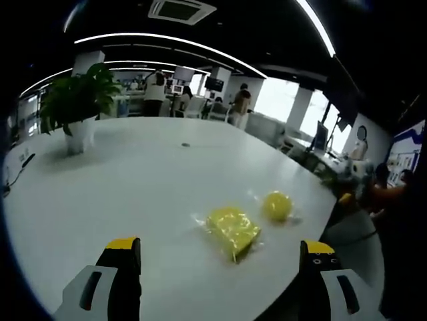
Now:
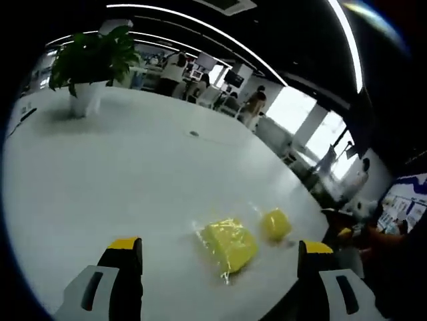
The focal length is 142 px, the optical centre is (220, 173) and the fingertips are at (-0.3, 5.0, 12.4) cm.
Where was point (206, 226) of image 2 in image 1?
[206, 216]
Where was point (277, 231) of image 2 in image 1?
[277, 211]
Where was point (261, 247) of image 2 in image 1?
[265, 228]
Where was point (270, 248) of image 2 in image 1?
[274, 228]
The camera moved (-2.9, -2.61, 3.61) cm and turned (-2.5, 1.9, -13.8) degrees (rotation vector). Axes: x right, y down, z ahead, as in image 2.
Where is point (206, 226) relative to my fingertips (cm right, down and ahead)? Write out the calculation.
Match in image 1: (206, 216)
Lens distortion: small
Without the rotation = (206, 216) rotated by (2.5, -1.9, 13.8) degrees = (192, 204)
Shift in y = 204 - 226 = -22 px
Pixels from centre = 204 - 173 = 31 px
Depth = (focal length · move down - pixels from centre · move ahead) / shift = (142 · (-2.61) - 31 · 3.61) / (-22) = (-370.62 - 111.91) / (-22) = -482.53 / (-22) = 21.9 cm
Right of the camera ≈ -2.3 cm
Down from the camera ≈ 8.7 cm
From the fingertips = (right, down, depth) - fingertips = (-2.3, 8.7, 21.9) - (-0.3, 5.0, 12.4) = (-2.0, 3.7, 9.5) cm
Would closing now pinch that exact spot? no
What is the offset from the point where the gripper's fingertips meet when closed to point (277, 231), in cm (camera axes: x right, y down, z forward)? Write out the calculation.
Match in image 1: (277, 211)
Lens distortion: too large to triangulate
Estimated depth ≈ 29.2 cm
Right of the camera ≈ 13.1 cm
Down from the camera ≈ 13.6 cm
From the fingertips = (right, down, depth) - fingertips = (13.1, 13.6, 29.2) - (-0.3, 5.0, 12.4) = (13.4, 8.6, 16.8) cm
Would closing now pinch that exact spot? no
